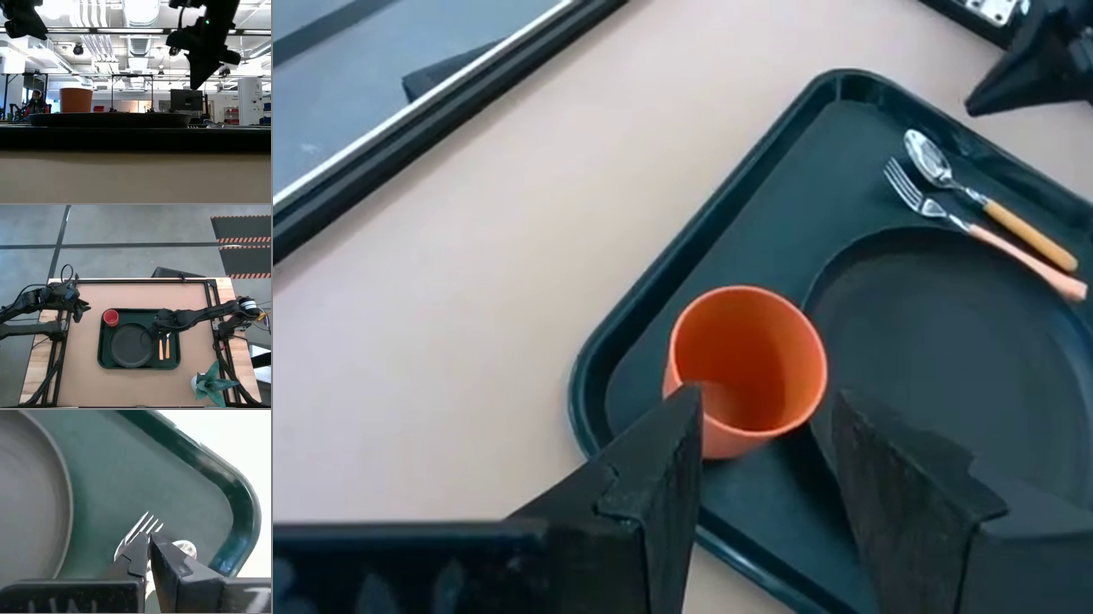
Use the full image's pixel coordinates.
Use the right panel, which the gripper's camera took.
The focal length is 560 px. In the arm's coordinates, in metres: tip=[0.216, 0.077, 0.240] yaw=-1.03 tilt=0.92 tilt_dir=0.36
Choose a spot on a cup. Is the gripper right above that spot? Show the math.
Cup: at (748, 369)
Going straight down, the gripper lands at: (640, 566)
Gap right in the picture ≈ 0.053 m
Gap up in the picture ≈ 0.104 m
Picture right, in the arm's axes = (cos(yaw), sin(yaw)) = (cos(-1.03), sin(-1.03)) = (0.515, -0.857)
Picture up, in the arm's axes = (-sin(yaw), cos(yaw)) = (0.857, 0.515)
Move = gap right * picture right + gap up * picture up = 0.053 * (0.515, -0.857) + 0.104 * (0.857, 0.515) = (0.116, 0.008) m
New position = tip + move = (0.216, 0.077) + (0.116, 0.008) = (0.332, 0.085) m
Distance to move = sqrt(0.116^2 + 0.008^2) = 0.116 m
Lined up (within 0.02 m)? 0.116 >= 0.02, so no
